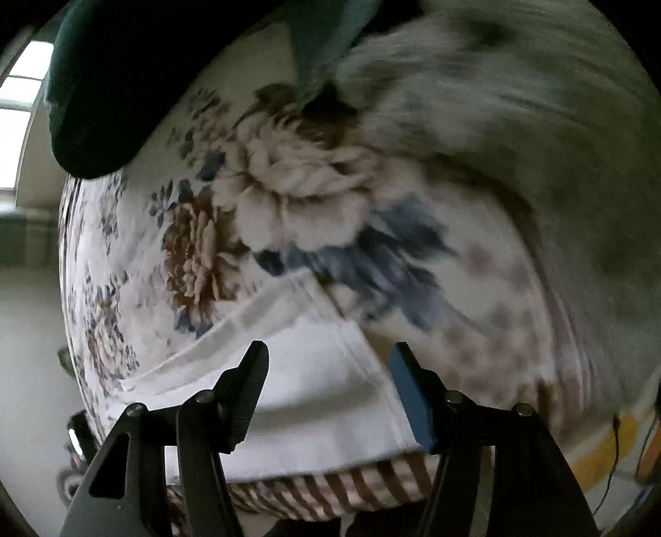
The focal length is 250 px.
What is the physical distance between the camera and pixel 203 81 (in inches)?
11.49

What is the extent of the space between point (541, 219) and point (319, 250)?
18.3 centimetres

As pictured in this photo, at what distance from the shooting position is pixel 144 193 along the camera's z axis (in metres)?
0.33

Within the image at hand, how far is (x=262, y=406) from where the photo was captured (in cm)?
22.9

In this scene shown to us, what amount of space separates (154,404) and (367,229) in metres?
0.43

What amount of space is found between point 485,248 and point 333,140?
15.9cm

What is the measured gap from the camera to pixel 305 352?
0.21m

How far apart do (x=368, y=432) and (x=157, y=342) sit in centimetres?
32.0

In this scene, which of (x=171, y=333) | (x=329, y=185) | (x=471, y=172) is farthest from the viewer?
(x=171, y=333)

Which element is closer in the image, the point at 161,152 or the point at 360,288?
the point at 360,288

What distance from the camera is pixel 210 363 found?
0.854 feet

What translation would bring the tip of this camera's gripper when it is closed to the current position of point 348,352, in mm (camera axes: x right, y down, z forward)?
(14, 22, 67)

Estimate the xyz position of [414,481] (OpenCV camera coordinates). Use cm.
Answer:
(7.6, 18.2, 16.5)

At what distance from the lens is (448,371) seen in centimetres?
16.5

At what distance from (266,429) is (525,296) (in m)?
0.27

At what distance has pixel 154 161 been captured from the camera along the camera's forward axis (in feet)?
1.07

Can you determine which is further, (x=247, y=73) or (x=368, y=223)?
(x=247, y=73)

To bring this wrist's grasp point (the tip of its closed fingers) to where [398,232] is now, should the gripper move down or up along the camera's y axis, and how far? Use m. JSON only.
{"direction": "up", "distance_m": 0.072}

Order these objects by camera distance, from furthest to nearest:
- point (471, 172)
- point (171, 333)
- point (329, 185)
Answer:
1. point (171, 333)
2. point (329, 185)
3. point (471, 172)

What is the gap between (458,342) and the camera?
164 mm

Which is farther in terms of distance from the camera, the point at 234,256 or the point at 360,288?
the point at 234,256

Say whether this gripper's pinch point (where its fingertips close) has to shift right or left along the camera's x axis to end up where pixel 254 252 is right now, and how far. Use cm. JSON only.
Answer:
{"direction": "left", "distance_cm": 7.3}

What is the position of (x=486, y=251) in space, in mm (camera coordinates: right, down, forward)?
(113, -20, 159)

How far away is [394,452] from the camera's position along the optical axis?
6.84 inches

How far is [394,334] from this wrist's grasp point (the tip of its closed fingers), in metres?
0.07

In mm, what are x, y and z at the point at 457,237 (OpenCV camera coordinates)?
(94, -31, 168)

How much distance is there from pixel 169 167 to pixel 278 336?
309 millimetres
